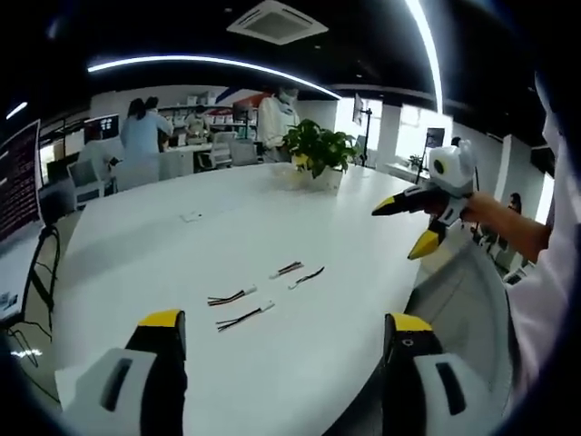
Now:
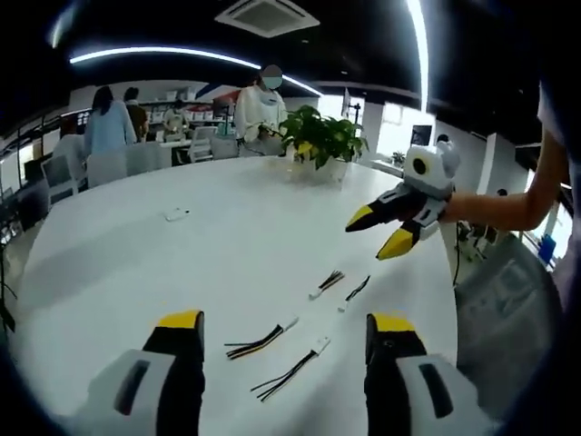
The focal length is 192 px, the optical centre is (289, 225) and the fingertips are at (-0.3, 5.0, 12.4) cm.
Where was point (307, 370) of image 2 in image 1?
[253, 319]
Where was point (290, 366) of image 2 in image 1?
[242, 315]
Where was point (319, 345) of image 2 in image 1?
[264, 306]
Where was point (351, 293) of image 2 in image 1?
[302, 278]
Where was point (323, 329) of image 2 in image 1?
[272, 297]
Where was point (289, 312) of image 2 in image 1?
[252, 284]
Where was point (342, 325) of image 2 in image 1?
[288, 297]
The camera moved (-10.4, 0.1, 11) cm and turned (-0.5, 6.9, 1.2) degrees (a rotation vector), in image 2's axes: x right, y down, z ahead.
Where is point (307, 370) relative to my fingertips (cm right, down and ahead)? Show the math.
In image 1: (253, 319)
Lens distortion: too large to triangulate
Estimated depth ≈ 14.9 cm
Right of the camera ≈ 1.8 cm
Down from the camera ≈ 14.2 cm
Offset = (right, down, depth) − fingertips = (1.8, 14.2, 14.9) − (-0.3, 5.0, 12.4) = (2.1, 9.2, 2.5) cm
Would closing now pinch that exact spot? no
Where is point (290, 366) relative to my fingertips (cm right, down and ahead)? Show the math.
In image 1: (242, 315)
Lens distortion: too large to triangulate
Estimated depth ≈ 15.2 cm
Right of the camera ≈ 0.2 cm
Down from the camera ≈ 13.8 cm
Offset = (right, down, depth) − fingertips = (0.2, 13.8, 15.2) − (-0.3, 5.0, 12.4) = (0.5, 8.8, 2.8) cm
Would closing now pinch that exact spot? no
